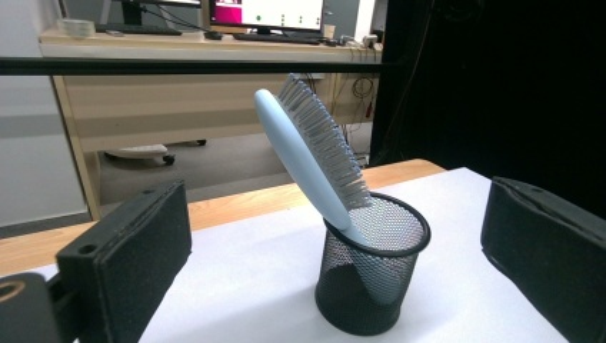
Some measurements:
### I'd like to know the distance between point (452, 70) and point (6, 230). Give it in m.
1.95 m.

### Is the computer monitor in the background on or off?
On

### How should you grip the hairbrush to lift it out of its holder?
Close your jaws gently on the smooth exposed part and pull it up along its tilt so the holder doesn't tip.

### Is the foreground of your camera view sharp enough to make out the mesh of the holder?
Yes, it's fairly sharp

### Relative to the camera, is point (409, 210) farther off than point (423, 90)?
No.

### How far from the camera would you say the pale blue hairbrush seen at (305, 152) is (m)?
0.18 m.

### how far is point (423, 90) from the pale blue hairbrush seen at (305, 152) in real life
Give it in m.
1.40 m.

